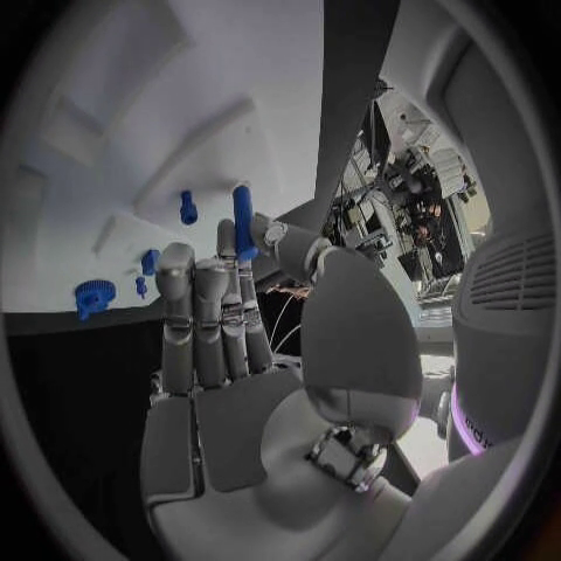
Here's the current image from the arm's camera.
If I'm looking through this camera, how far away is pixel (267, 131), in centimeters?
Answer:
Estimated at 9.6 centimeters.
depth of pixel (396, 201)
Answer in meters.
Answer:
About 1.723 meters.
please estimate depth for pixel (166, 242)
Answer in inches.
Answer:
It's about 5.7 inches away.
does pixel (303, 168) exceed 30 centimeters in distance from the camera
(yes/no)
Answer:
no
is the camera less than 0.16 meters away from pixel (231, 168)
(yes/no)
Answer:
yes
